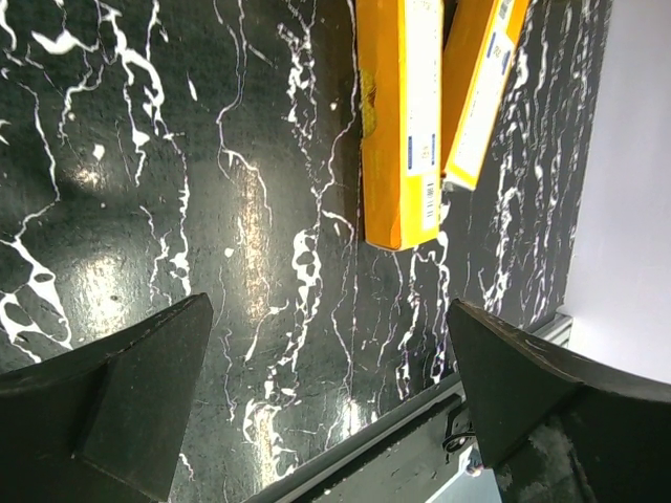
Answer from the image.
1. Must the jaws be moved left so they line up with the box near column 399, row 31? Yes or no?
no
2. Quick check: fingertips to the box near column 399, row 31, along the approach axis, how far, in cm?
Something like 19.9cm.
